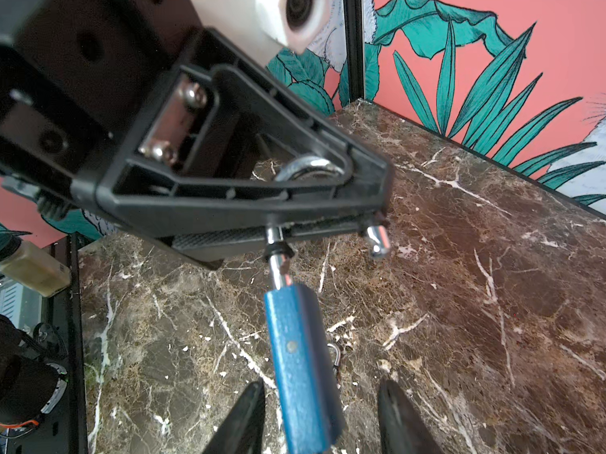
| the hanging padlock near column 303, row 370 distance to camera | 69 mm. |
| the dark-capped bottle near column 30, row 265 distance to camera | 447 mm. |
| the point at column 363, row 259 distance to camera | 405 mm. |
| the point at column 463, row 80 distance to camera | 495 mm. |
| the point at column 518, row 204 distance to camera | 409 mm. |
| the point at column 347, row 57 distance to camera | 698 mm. |
